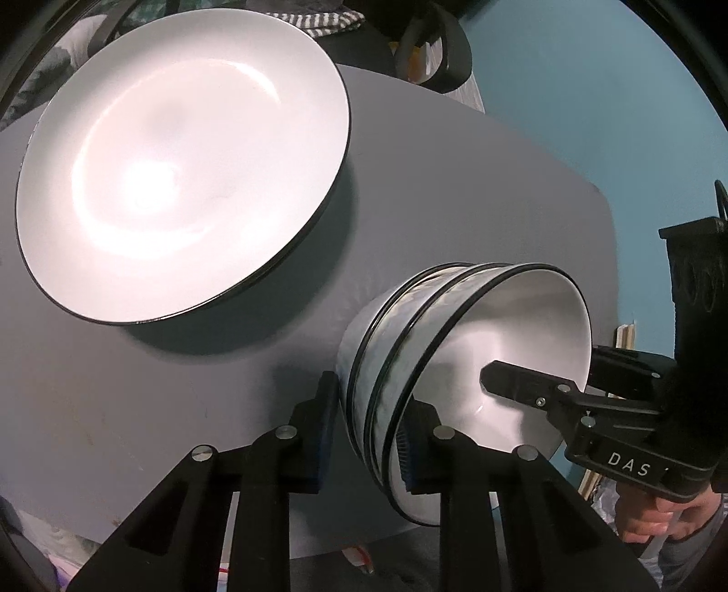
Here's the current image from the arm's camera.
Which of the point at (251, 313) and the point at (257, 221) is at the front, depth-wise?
the point at (257, 221)
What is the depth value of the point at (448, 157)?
17.6 centimetres from the camera.
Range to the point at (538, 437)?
11.2 centimetres or so.
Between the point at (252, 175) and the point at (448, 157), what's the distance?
That's roughly 13.8 centimetres.
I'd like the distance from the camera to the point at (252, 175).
Somewhere near 11.3 centimetres.
